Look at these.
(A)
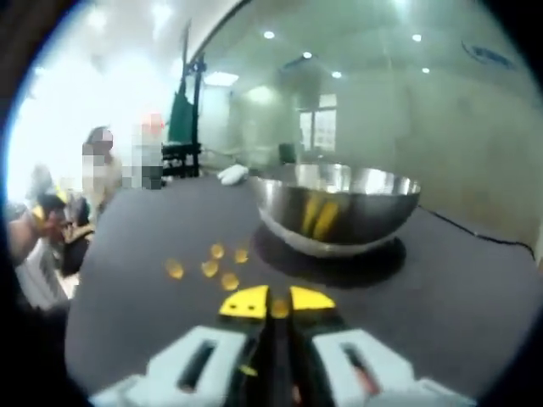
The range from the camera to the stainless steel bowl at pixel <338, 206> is 0.114 meters.
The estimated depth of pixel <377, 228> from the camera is 0.119 meters.
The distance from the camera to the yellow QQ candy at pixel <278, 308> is 0.124 meters.
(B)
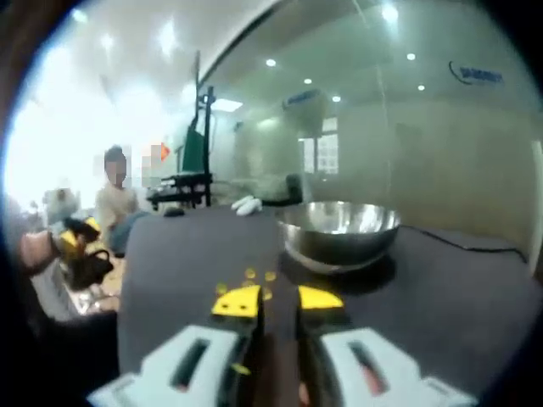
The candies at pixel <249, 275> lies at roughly 0.254 meters from the camera.
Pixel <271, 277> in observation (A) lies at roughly 0.162 meters from the camera.
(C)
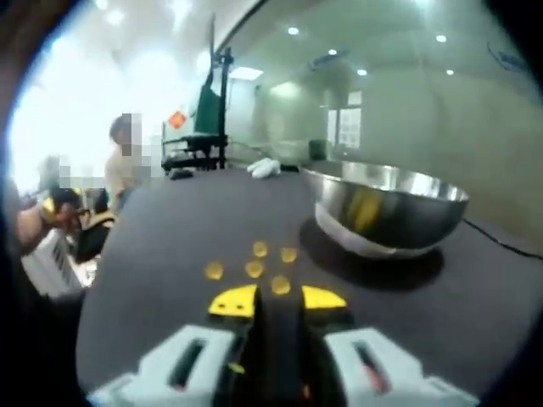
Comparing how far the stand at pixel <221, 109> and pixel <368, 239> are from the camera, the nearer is pixel <368, 239>.
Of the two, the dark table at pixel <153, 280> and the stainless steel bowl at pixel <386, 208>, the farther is the dark table.
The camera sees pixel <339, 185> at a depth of 0.114 meters.
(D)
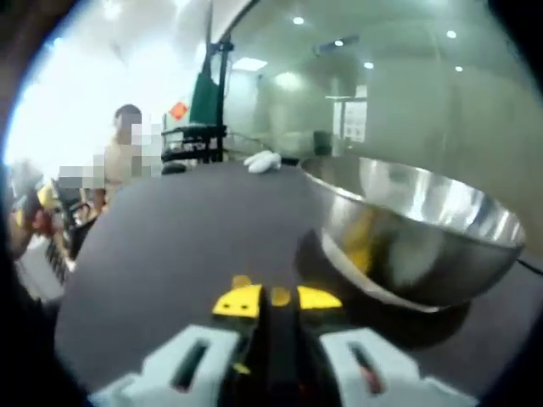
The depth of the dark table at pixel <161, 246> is 0.162 meters.
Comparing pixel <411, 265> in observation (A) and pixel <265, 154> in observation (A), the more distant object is pixel <265, 154> in observation (A).
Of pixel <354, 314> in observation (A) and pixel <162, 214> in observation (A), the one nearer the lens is pixel <354, 314> in observation (A).
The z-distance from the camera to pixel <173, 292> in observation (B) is 0.192 meters.
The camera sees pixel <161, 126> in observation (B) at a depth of 2.358 meters.
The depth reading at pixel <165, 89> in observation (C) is 2.053 meters.
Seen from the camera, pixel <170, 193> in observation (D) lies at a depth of 0.324 meters.
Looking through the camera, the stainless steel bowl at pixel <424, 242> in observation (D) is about 0.047 meters away.
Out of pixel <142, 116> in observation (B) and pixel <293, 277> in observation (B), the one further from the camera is pixel <142, 116> in observation (B).
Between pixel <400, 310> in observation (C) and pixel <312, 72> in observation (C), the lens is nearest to pixel <400, 310> in observation (C).
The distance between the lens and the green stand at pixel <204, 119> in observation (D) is 0.714 meters.
